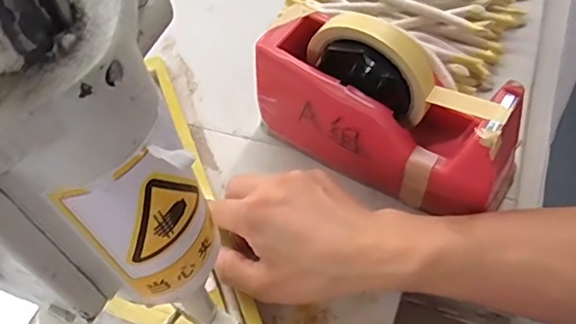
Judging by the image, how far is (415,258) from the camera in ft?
1.113

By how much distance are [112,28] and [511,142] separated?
0.306 meters

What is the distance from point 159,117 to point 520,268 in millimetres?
251

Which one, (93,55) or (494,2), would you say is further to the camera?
(494,2)

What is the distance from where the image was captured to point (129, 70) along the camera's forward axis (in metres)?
0.163

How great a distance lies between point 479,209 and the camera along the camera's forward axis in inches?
14.63

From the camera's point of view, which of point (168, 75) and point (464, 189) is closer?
point (464, 189)

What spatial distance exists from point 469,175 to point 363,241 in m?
0.084

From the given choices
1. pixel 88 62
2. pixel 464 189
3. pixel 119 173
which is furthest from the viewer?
pixel 464 189

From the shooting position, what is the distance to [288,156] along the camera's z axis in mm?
464

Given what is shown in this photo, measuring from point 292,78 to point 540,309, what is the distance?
0.228 meters

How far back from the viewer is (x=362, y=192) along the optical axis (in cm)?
43.0

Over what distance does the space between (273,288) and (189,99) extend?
226 mm

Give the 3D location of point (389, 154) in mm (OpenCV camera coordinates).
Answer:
(74, -5, 394)

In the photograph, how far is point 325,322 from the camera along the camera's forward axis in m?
0.375

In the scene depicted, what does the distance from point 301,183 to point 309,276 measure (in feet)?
0.215

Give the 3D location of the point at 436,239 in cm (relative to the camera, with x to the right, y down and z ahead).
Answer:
(9.5, 5.0, 34.6)

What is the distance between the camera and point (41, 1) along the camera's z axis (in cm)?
14.6

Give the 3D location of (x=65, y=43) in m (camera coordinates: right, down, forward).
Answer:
(-0.062, -0.033, 0.151)

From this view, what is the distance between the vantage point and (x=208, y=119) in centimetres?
49.5

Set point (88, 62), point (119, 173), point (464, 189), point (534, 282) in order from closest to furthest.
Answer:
point (88, 62) → point (119, 173) → point (534, 282) → point (464, 189)

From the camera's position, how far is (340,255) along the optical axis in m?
0.341
